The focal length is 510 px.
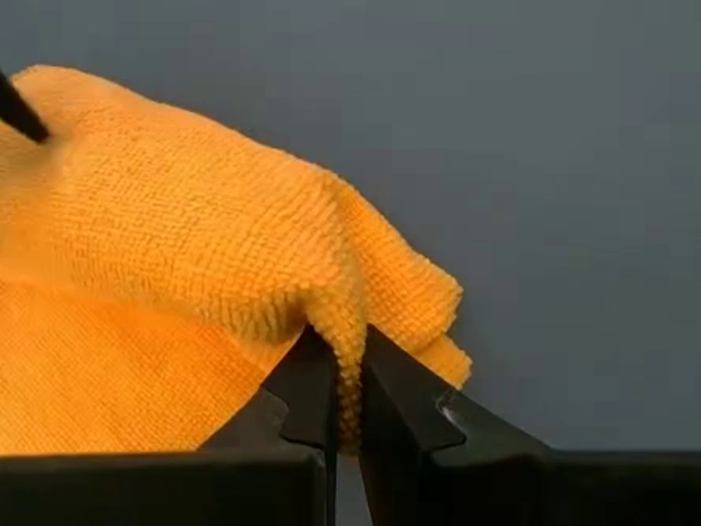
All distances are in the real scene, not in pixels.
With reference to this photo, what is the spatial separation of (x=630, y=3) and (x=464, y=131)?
0.213ft

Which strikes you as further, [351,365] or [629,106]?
[629,106]

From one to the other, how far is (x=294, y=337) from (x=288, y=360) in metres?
0.024

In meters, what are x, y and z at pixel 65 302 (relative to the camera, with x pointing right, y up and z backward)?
(-0.087, -0.012, -0.148)

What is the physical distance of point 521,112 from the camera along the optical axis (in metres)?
0.159

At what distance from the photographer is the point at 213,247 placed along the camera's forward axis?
109 millimetres

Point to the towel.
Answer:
[329, 323]

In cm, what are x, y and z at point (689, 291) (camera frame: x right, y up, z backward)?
(8.3, -0.7, -13.5)

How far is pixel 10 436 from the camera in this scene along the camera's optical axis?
139 mm

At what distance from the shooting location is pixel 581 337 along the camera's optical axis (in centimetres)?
13.5

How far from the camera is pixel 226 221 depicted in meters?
0.111

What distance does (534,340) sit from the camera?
13.7cm

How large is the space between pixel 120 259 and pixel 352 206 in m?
0.057

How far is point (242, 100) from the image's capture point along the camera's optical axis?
0.593ft

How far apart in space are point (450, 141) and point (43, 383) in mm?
143

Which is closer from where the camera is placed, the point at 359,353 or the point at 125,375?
the point at 359,353

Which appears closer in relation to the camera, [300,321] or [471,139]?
[300,321]

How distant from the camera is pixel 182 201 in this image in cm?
11.5
